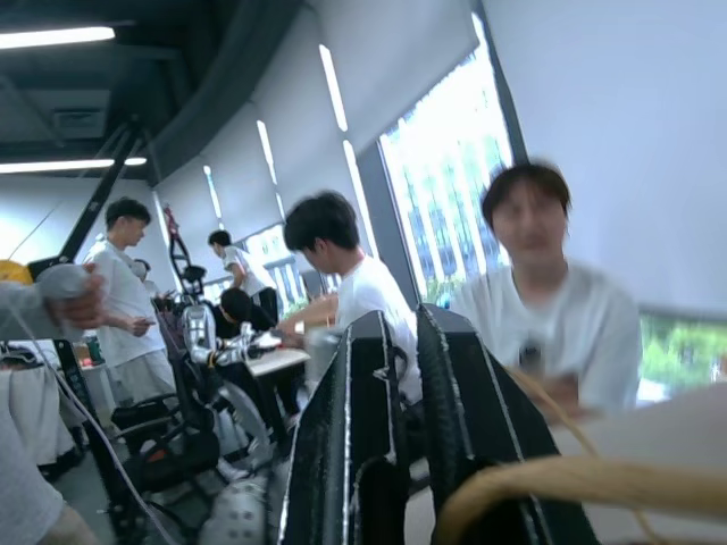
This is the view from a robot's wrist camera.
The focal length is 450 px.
The z-distance from the camera to the surface at (529, 342) is 92 centimetres.
Of the surface at (582, 329) and the surface at (339, 232), the one nearer the lens is the surface at (582, 329).
The surface at (473, 500) has a depth from the camera of 6 centimetres.
The image puts the surface at (347, 246) at a depth of 136 centimetres.
